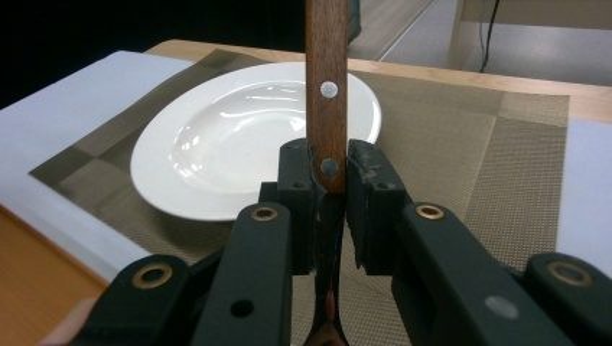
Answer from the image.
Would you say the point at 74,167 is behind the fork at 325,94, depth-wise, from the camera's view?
Yes.
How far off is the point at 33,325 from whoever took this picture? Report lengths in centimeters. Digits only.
19.9
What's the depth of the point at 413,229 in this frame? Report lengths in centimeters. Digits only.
6.9
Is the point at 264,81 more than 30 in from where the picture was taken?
No.
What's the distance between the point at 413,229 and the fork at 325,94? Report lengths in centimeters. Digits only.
4.8
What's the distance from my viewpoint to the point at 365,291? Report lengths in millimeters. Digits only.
188
